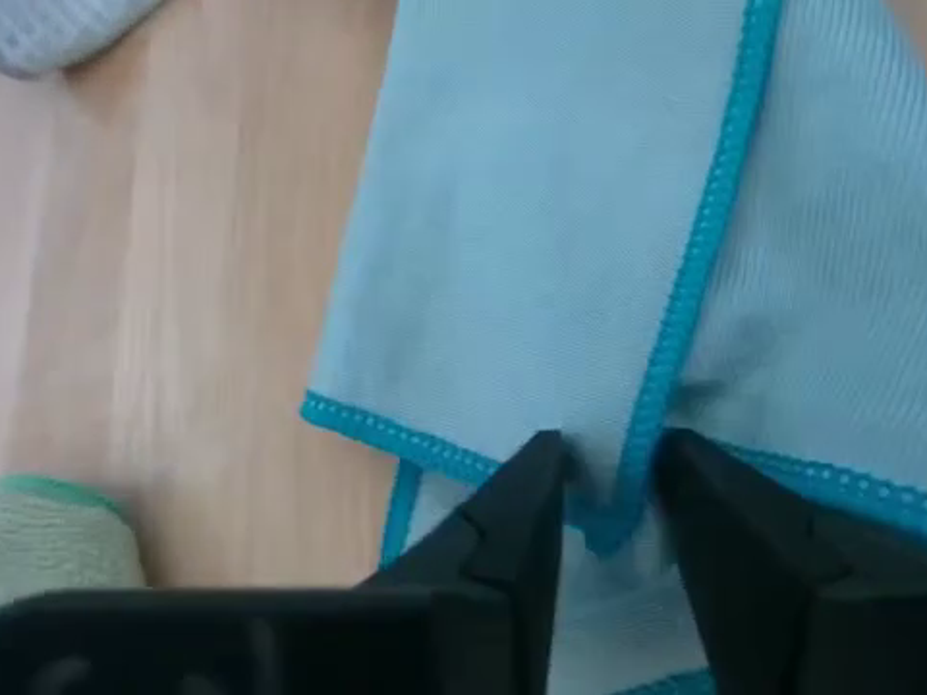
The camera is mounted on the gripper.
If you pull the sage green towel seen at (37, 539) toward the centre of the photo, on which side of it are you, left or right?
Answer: right
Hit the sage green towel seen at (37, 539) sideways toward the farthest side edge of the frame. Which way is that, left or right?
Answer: right
